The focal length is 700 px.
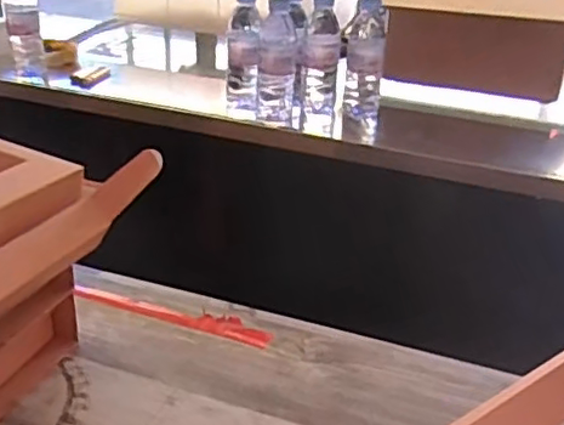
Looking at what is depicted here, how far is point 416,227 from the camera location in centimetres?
118.2

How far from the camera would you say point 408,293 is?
1211 millimetres

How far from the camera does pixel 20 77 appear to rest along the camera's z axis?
1.28m

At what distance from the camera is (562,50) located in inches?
45.05

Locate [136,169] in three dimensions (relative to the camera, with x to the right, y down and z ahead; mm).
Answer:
(-122, -36, 589)

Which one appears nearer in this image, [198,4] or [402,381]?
[402,381]

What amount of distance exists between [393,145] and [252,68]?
9.77 inches

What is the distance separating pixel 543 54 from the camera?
1.16 meters

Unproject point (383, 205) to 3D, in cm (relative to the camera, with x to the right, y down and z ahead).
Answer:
(17.6, -1.1, 121.6)

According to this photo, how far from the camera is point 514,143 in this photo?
1.08 meters

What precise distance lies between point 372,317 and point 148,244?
1.632 ft

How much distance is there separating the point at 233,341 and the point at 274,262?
2.040 ft

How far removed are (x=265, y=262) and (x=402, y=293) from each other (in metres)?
0.28

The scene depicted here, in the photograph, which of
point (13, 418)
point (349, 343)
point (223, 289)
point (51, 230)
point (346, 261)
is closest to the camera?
point (51, 230)

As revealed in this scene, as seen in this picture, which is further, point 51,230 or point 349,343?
point 349,343

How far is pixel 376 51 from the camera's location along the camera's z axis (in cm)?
108.9

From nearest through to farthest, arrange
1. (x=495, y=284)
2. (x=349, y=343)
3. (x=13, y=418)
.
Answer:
1. (x=13, y=418)
2. (x=349, y=343)
3. (x=495, y=284)

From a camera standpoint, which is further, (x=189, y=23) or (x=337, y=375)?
(x=189, y=23)

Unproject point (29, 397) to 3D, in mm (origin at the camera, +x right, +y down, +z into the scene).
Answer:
(-237, 174, 656)

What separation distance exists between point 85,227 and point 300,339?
0.27 m

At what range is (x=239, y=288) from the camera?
141.5cm

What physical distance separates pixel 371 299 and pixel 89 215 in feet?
2.49

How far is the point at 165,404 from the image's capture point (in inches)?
25.66
